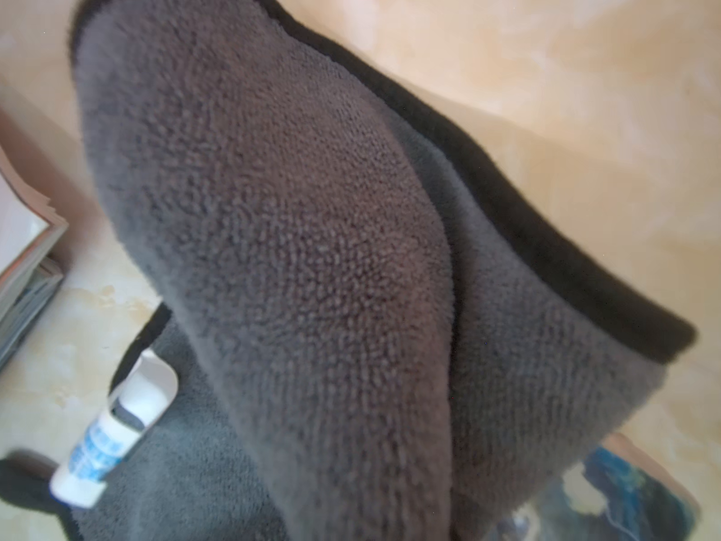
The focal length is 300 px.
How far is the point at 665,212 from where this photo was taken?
0.102 meters

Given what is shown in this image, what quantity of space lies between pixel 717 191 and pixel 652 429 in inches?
3.19

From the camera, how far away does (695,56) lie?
100 mm

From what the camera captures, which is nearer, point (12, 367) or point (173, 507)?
point (173, 507)

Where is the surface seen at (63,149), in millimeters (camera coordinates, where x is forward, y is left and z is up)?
(143, 136, 52)

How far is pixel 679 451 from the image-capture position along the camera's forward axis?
0.103 m

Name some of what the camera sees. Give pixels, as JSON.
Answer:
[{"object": "cloth", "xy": [314, 234]}]

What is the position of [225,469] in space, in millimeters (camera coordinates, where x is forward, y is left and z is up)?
(109, 47, -64)

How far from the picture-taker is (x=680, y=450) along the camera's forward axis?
10.3cm

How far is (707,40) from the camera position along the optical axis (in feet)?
0.325

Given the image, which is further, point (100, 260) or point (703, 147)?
point (100, 260)

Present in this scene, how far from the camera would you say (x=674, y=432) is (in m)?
0.103

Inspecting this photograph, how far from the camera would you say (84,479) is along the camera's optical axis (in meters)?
0.111

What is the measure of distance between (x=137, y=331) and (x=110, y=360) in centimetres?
1.9

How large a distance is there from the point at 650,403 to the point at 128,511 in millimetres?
198

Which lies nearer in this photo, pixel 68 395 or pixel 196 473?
pixel 196 473

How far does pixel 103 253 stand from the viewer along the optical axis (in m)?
0.141

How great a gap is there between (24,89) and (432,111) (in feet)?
0.619
